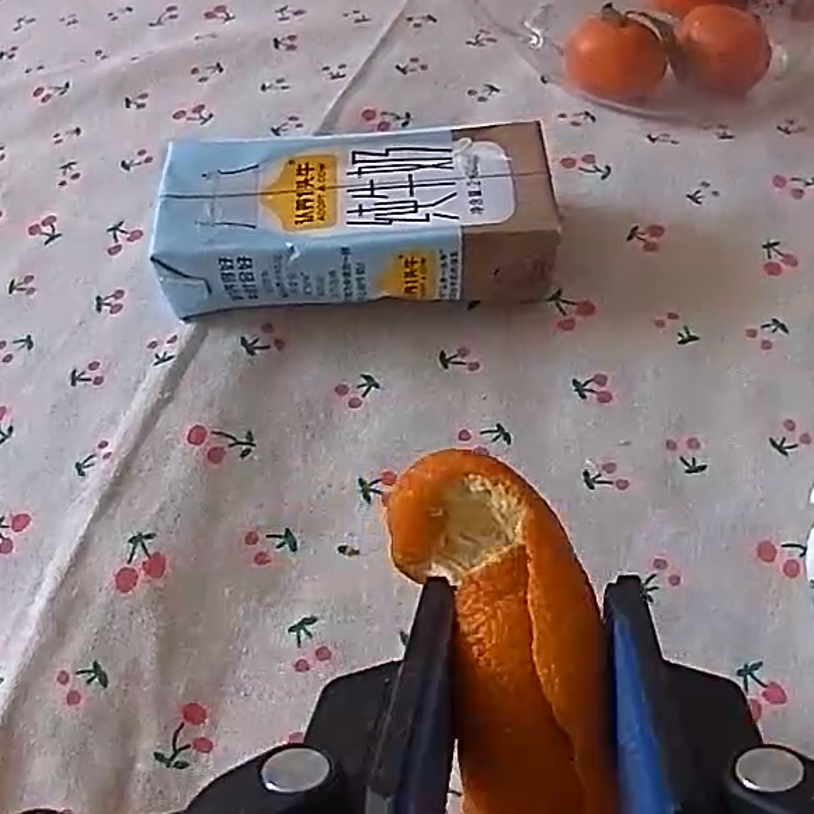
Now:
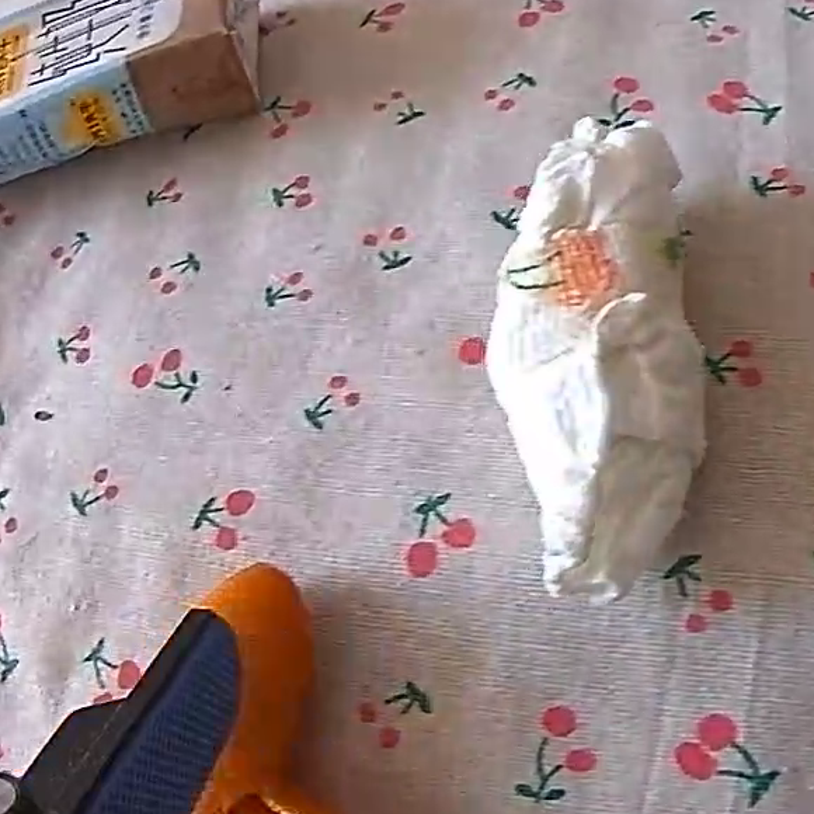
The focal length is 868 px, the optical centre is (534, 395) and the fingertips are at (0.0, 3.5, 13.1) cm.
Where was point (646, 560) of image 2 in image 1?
out of view
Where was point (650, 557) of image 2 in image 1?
out of view
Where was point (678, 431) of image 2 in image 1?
out of view
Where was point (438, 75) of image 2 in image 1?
[704, 304]
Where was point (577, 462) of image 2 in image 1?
out of view
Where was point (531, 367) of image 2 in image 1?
out of view
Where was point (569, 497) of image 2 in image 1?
out of view
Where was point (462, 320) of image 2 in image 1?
[757, 526]
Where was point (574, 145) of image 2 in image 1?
out of view
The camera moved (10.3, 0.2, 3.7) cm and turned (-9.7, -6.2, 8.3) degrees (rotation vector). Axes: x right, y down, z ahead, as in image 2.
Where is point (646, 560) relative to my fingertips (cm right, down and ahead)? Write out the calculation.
In image 1: out of view, so can't triangulate
Depth by eye ~ 14.6 cm
Right of the camera = (x - centre x) * depth / focal length = (646 - 534) * 14.6 / 868 = 1.9 cm
Down from the camera = (y - centre y) * depth / focal length = (560 - 395) * 14.6 / 868 = 2.8 cm
Offset = (right, down, depth) - fingertips = (1.9, 2.8, 14.6) - (0.0, 3.5, 13.1) = (1.9, -0.7, 1.5) cm
Between the fingers? no
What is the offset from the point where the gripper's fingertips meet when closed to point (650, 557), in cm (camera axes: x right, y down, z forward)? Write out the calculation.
In image 1: out of view, so can't triangulate
Depth by eye ~ 14.7 cm
Right of the camera = (x - centre x) * depth / focal length = (650 - 534) * 14.7 / 868 = 2.0 cm
Down from the camera = (y - centre y) * depth / focal length = (557 - 395) * 14.7 / 868 = 2.7 cm
Offset = (right, down, depth) - fingertips = (2.0, 2.7, 14.7) - (0.0, 3.5, 13.1) = (2.0, -0.8, 1.6) cm
Between the fingers? no
